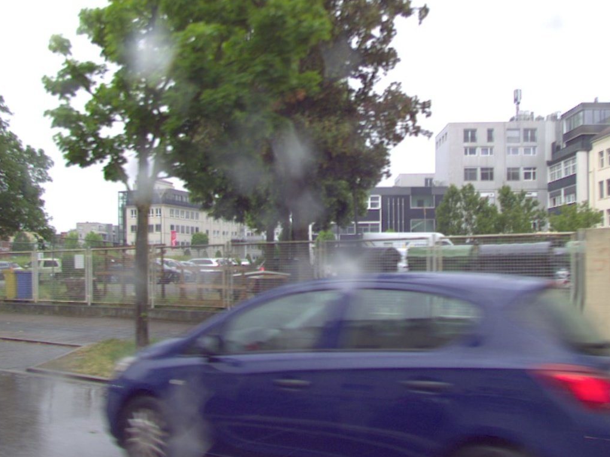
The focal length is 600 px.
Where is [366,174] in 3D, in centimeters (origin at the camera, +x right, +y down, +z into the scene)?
(181, -156, 1773)

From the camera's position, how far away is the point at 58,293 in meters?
18.0

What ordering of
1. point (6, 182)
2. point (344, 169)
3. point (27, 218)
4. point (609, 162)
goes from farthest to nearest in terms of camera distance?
point (609, 162) → point (27, 218) → point (6, 182) → point (344, 169)

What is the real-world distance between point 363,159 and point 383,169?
34.8 inches

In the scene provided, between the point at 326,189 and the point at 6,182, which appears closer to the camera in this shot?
the point at 326,189

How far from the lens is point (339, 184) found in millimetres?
20176

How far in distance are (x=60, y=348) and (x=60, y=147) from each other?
155 inches

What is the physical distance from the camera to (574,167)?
78708 millimetres

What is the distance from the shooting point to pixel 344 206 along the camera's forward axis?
22.4m

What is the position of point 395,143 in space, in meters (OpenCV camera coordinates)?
(2.34, -2.14, 15.62)

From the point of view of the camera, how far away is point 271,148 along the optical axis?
14.4m

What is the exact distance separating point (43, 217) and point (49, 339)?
2393 centimetres

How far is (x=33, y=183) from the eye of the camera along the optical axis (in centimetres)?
3199

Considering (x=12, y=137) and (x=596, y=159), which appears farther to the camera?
(x=596, y=159)

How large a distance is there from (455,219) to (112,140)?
57.7 metres

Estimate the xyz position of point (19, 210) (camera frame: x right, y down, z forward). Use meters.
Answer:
(-13.60, -0.81, 28.42)

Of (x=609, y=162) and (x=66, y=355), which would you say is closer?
(x=66, y=355)

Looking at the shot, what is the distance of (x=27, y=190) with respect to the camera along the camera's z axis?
28523 mm

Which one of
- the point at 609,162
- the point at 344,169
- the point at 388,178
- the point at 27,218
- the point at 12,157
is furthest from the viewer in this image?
the point at 609,162

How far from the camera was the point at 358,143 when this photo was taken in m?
14.7

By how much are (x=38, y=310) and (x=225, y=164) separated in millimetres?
10066

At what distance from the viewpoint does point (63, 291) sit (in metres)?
17.9

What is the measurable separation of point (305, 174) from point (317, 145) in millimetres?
2891
